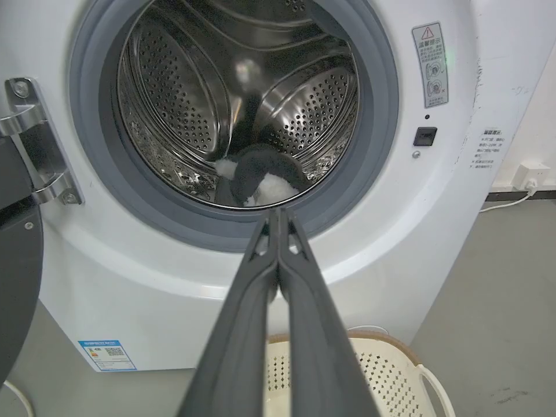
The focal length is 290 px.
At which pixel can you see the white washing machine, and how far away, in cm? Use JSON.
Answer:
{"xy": [149, 300], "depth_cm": 41.5}

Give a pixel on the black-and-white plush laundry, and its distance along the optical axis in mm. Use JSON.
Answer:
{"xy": [262, 180], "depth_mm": 538}

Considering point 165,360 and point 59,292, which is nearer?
point 59,292

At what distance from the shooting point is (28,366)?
559mm

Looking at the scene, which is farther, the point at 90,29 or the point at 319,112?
the point at 319,112

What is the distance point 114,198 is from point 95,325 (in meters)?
0.240

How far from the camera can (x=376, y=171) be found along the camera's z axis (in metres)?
0.335

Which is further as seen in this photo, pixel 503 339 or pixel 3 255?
pixel 503 339

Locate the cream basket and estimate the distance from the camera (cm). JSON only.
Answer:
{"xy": [380, 370], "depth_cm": 49.0}

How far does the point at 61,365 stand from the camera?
562 millimetres

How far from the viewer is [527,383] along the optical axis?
1.760 feet

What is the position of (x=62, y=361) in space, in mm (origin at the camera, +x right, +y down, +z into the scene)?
(-437, 311, 569)

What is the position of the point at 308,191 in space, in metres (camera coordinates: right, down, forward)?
(0.043, -0.026, 0.433)

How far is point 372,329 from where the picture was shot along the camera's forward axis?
496 mm

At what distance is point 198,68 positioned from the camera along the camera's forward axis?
599 mm

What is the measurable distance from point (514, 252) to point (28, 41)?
1136 mm

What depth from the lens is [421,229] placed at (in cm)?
36.5

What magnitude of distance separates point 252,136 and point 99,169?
1.408ft

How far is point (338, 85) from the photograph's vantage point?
0.642 metres

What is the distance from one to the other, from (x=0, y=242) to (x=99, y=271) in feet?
0.428
